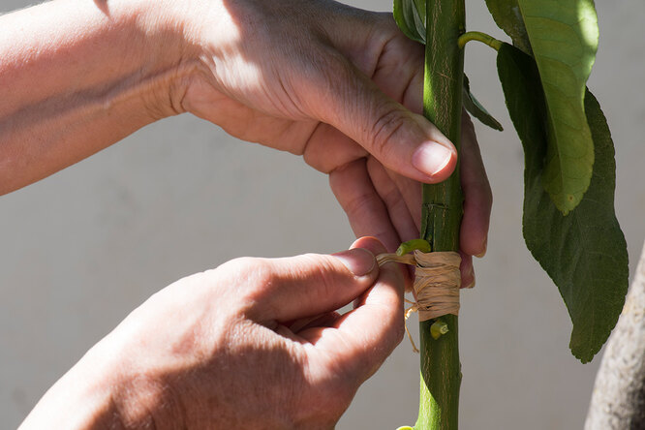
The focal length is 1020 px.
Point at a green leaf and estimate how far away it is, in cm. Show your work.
Pixel: (585, 227)
Edges: (518, 49), (605, 340)
Apparent span = sqrt((605 - 518)^2 + (340 - 49)^2) = 304 px
Real span ≈ 11.8 cm
Distance from the camera = focal length * real span / apparent span = 1020 * 11.8 / 304 = 39.6 cm
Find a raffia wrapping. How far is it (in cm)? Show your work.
Pixel: (432, 282)
Edges: (412, 254), (453, 314)
Apparent span = sqrt((453 - 412)^2 + (314 - 254)^2) = 73 px
Real span ≈ 2.9 cm
Distance from the camera = focal length * real span / apparent span = 1020 * 2.9 / 73 = 40.5 cm
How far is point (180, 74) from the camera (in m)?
0.558
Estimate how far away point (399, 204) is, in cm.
55.7
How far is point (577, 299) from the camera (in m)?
0.399
